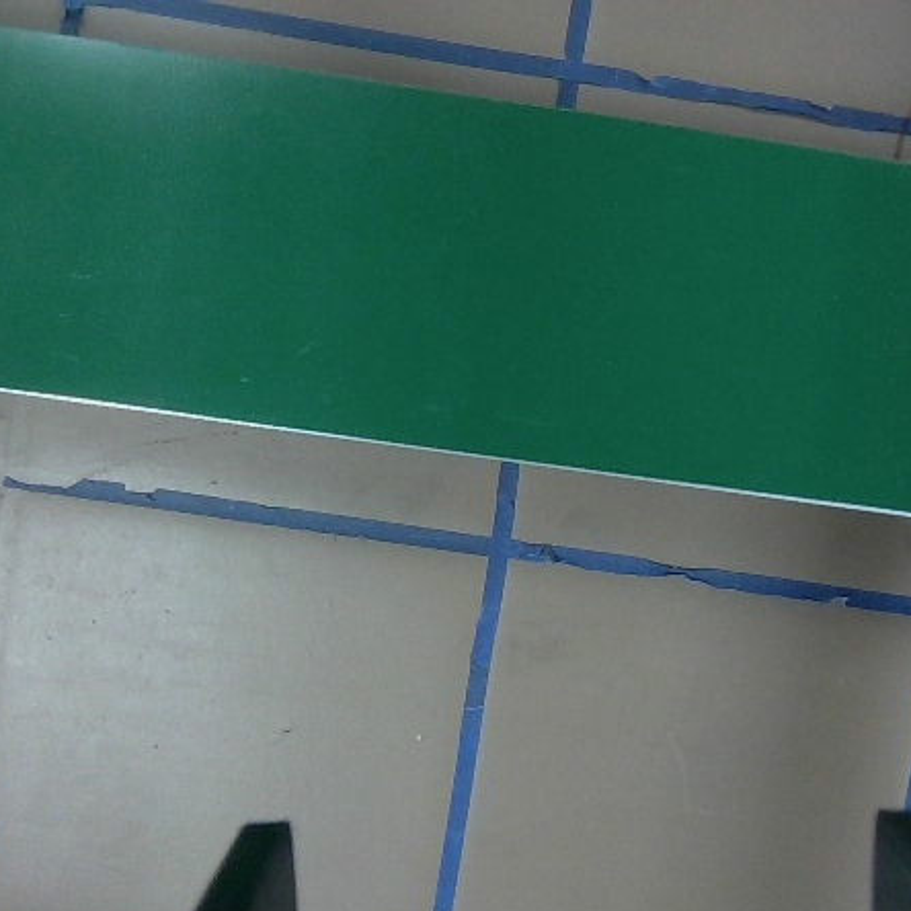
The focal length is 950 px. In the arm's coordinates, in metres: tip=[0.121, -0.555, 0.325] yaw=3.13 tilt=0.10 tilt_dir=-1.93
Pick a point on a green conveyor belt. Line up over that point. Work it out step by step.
Green conveyor belt: pixel (95, 220)
Going straight down, the gripper lands at: (510, 596)
Offset right in the picture ~ -0.173 m
Offset up in the picture ~ 0.173 m
Picture right, in the arm's axes = (cos(yaw), sin(yaw)) = (cos(3.13), sin(3.13)) = (-1.000, 0.012)
Picture up, in the arm's axes = (-sin(yaw), cos(yaw)) = (-0.012, -1.000)
Move = offset right * picture right + offset up * picture up = -0.173 * (-1.000, 0.012) + 0.173 * (-0.012, -1.000) = (0.171, -0.175) m
New position = tip + move = (0.121, -0.555) + (0.171, -0.175) = (0.292, -0.730) m
Distance to move = sqrt(0.171**2 + (-0.175)**2) = 0.245 m
Lined up to begin with (within 0.02 m)? 0.245 >= 0.02, so no
